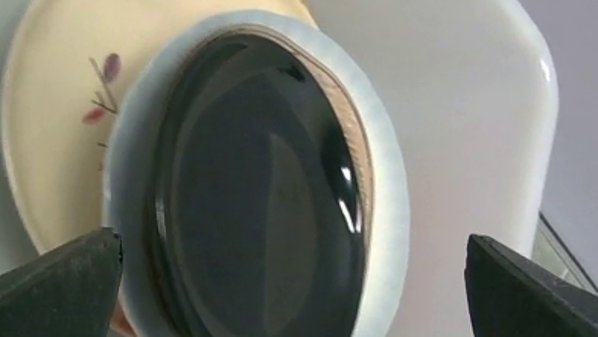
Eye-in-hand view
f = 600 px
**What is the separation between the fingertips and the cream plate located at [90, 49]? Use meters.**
0.167 m

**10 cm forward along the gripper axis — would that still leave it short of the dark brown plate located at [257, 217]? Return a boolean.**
false

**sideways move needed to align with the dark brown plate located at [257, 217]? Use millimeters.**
left 19 mm

